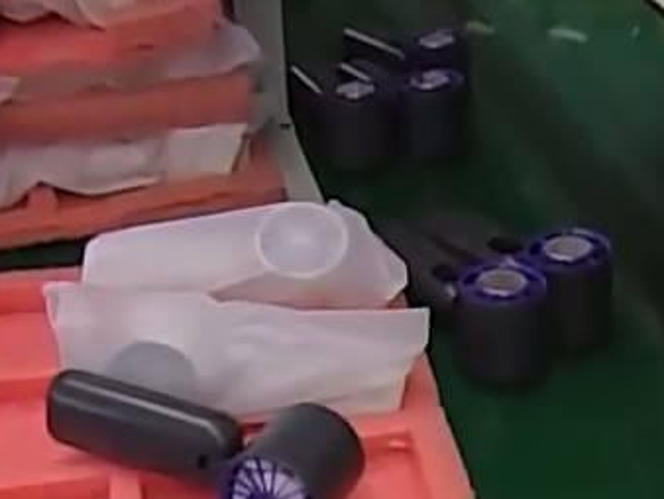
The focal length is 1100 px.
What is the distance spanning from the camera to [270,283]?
0.63 meters

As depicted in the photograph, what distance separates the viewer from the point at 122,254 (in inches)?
25.56

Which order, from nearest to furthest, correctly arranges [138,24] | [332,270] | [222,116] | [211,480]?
[211,480], [332,270], [138,24], [222,116]

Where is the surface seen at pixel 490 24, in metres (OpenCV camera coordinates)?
(0.213, -0.301, 1.487)

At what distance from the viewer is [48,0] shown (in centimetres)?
71.9

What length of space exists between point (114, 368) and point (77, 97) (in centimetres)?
26.6

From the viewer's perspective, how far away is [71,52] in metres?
0.73

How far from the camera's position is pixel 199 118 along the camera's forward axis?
2.568 feet

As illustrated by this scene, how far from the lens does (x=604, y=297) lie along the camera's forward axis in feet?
2.20

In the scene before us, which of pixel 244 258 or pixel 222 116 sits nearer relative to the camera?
pixel 244 258

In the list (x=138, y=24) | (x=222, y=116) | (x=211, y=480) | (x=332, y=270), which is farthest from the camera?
(x=222, y=116)

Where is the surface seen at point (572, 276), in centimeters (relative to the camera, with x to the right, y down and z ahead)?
(14.6, 1.6, 66.2)

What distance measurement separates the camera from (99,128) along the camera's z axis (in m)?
0.77

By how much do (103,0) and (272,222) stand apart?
0.20 m

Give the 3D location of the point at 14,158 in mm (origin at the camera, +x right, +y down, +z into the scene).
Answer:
(-214, -61, 769)

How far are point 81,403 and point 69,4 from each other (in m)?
0.29

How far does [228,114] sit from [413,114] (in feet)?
0.52

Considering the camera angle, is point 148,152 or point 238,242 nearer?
point 238,242

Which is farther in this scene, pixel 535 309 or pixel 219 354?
pixel 535 309

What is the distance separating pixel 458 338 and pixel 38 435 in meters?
0.26

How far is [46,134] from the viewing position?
767mm

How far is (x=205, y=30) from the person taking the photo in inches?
28.39

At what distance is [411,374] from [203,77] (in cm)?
28.2
